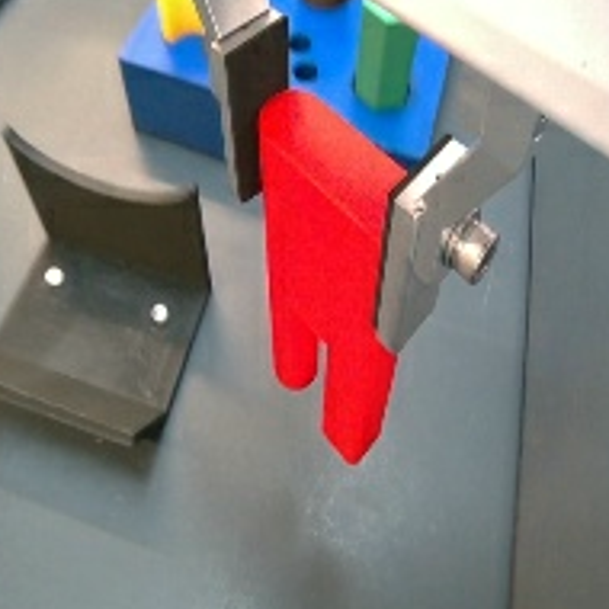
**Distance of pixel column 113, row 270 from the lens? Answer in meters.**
~0.335 m

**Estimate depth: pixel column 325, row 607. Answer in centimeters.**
~25.4 cm

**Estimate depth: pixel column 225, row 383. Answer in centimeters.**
~30.9 cm

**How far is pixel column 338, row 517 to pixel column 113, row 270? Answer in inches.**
~7.5 in

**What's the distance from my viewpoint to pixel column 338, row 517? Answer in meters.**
~0.275 m

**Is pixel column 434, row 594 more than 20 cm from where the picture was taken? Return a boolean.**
true

